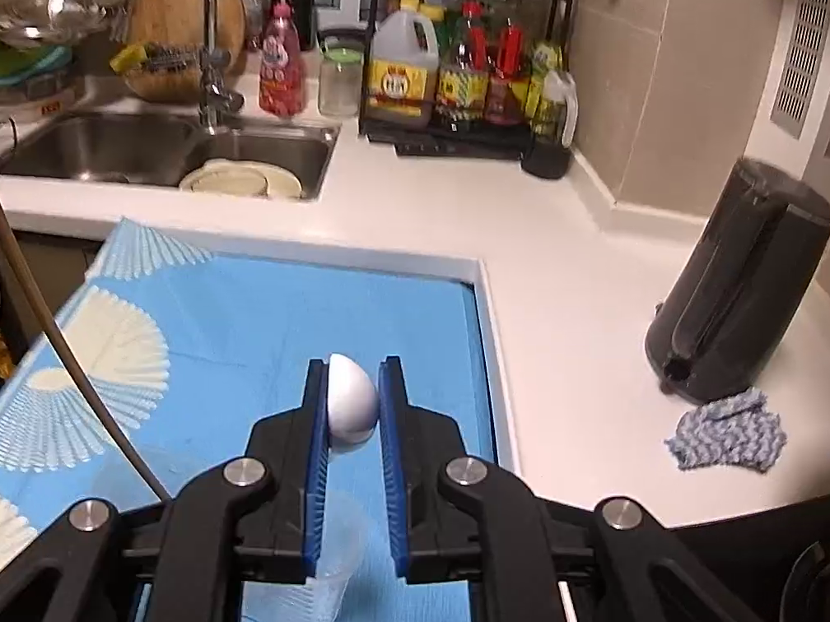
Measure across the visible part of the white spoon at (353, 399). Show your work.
True size ≈ 2.1 cm
Opposite edges: (353, 360), (353, 445)
Size in pixels = 445 - 360 = 85 px
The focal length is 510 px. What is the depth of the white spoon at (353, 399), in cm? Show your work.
Depth = focal length * true size / size in pixels = 510 * 2.1 / 85 = 12.6 cm
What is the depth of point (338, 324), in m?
0.58
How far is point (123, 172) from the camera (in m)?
1.08
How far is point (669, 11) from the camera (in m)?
0.54
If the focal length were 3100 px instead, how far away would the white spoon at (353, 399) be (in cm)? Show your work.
Depth = focal length * true size / size in pixels = 3100 * 2.1 / 85 = 76.6 cm
